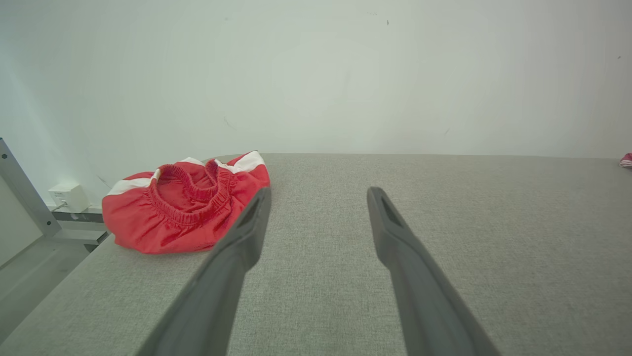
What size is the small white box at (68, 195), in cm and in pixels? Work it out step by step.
Real size ≈ 10.1 cm
Endpoints: (62, 184), (77, 212)
Apparent size = √((77 − 62)² + (212 − 184)²) = 32 px
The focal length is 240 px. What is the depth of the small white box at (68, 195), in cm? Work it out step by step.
Depth = focal length × real size ÷ apparent size = 240 × 10.1 ÷ 32 = 75.8 cm
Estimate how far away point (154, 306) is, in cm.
21.0
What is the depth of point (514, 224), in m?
0.274
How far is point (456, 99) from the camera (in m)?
0.575
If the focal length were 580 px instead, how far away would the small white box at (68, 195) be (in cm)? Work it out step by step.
Depth = focal length × real size ÷ apparent size = 580 × 10.1 ÷ 32 = 183.1 cm
